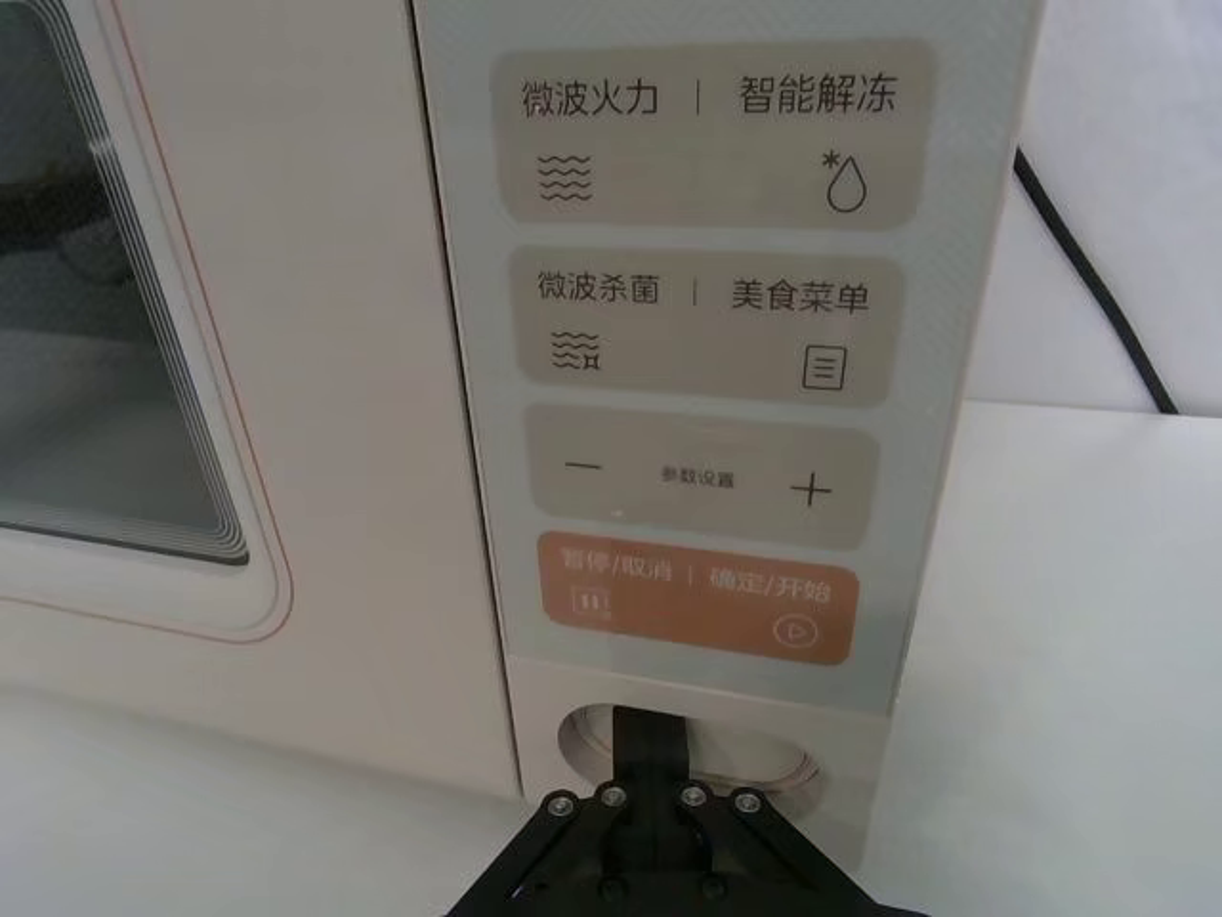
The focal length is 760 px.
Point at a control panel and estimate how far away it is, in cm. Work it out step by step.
Location: (697, 383)
Edges: (464, 357), (967, 357)
Size in pixels = 967 − 464 = 503 px
Physical size ≈ 7.7 cm
Depth = focal length × physical size ÷ size in pixels = 760 × 7.7 ÷ 503 = 11.6 cm
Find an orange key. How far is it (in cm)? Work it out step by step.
Location: (701, 598)
Edges: (542, 578), (854, 619)
Size in pixels = √((854 − 542)² + (619 − 578)²) = 315 px
Physical size ≈ 5.8 cm
Depth = focal length × physical size ÷ size in pixels = 760 × 5.8 ÷ 315 = 14.0 cm
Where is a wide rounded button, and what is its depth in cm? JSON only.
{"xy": [764, 751], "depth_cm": 16.4}
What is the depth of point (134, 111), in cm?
12.2
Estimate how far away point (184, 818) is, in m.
0.205
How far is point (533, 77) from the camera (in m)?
0.102
